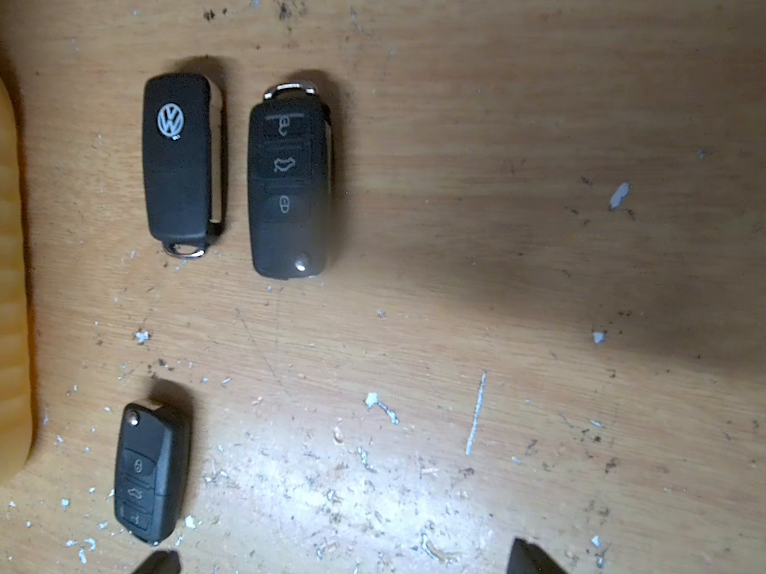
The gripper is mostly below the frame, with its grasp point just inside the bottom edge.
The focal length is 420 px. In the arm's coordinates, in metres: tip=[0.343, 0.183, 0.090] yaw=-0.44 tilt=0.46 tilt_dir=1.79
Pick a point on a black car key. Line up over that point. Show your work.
Black car key: pixel (291, 118)
Spot straight below the gripper: (393, 442)
Gap right in the image ≈ -0.037 m
Gap up in the image ≈ 0.117 m
Image right, in the arm's axes = (cos(yaw), sin(yaw)) = (cos(-0.44), sin(-0.44)) = (0.905, -0.426)
Image up, in the arm's axes = (-sin(yaw), cos(yaw)) = (0.426, 0.905)
Move = gap right × image right + gap up × image up = -0.037 × (0.905, -0.426) + 0.117 × (0.426, 0.905) = (0.016, 0.122) m
Goal = tip + move = (0.343, 0.183) + (0.016, 0.122) = (0.359, 0.305) m
Distance to move = √(0.016² + 0.122²) = 0.123 m
Lined up already (within 0.02 m)? 0.123 ≥ 0.02, so no
